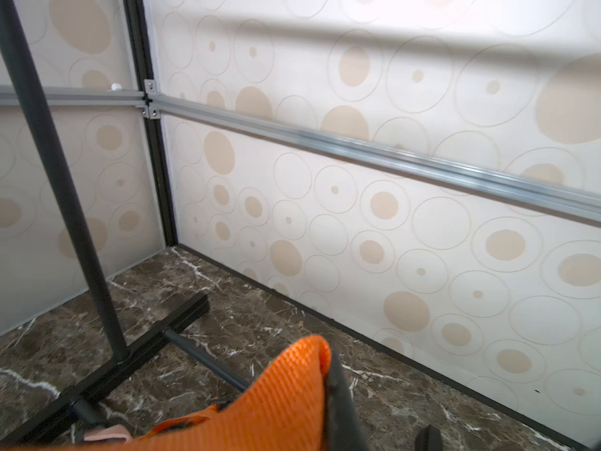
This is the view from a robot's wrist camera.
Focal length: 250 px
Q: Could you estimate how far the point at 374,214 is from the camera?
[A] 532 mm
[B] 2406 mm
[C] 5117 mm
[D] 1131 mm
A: [A]
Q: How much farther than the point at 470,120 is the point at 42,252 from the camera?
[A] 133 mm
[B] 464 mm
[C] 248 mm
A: [C]
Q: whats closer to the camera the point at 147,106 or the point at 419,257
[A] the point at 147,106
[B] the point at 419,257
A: [B]
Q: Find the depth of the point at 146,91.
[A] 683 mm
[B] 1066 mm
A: [A]
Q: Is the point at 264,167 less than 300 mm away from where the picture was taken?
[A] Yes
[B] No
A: [B]
